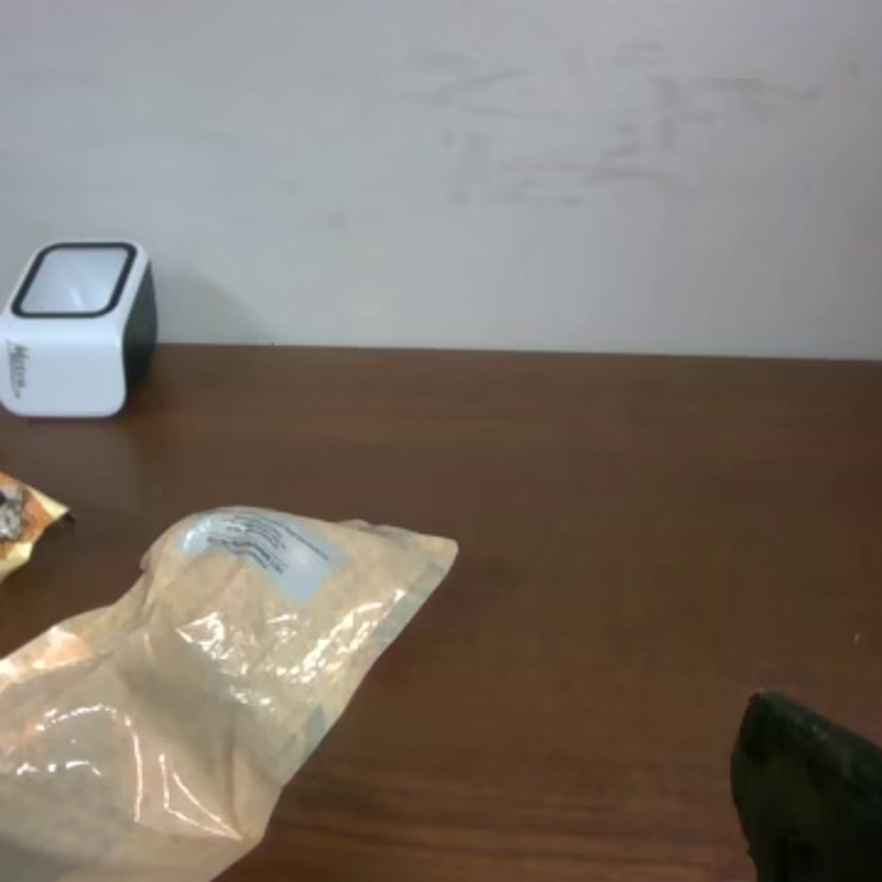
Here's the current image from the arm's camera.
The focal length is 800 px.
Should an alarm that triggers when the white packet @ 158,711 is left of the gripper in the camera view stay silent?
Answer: No
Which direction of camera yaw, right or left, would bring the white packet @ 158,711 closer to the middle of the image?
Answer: Left
